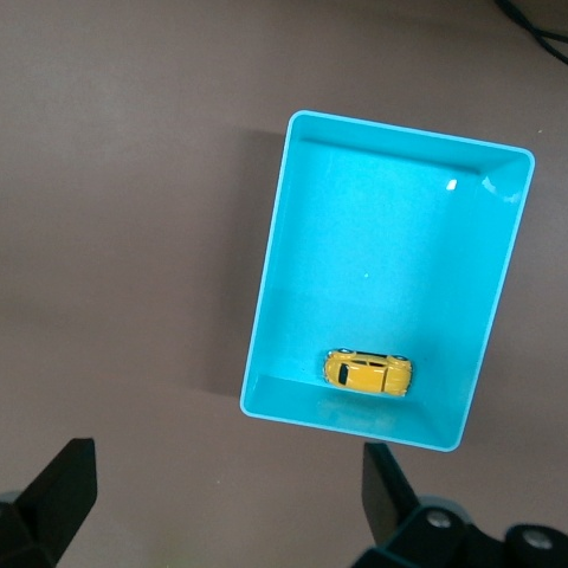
Set the gripper width for the car: how wide is it in centimetres? Answer: about 4.6 cm
Estimate the real-world distance between the car @ (369, 373) and the bin @ (265, 284). Answer in centimetres. Answer: about 18.3 cm
From end to end, how long is the car in centimetres? Answer: about 10.3 cm
Which of these two is further from the camera: the car, the bin? Answer: the car
